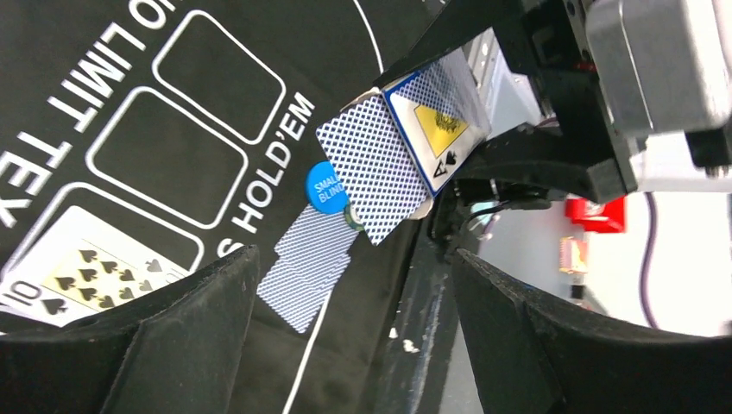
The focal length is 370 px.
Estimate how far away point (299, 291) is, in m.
0.33
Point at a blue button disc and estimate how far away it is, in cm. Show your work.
Pixel: (326, 185)
Opposite edges: (312, 168), (337, 212)
Size in the image = sqrt((337 - 312)^2 + (212 - 168)^2) = 51 px
Actual size: about 4.9 cm
Distance from the camera = focal length * actual size / size in the image = 370 * 4.9 / 51 = 35.5 cm
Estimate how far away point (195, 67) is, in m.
0.28
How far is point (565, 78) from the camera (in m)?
0.17
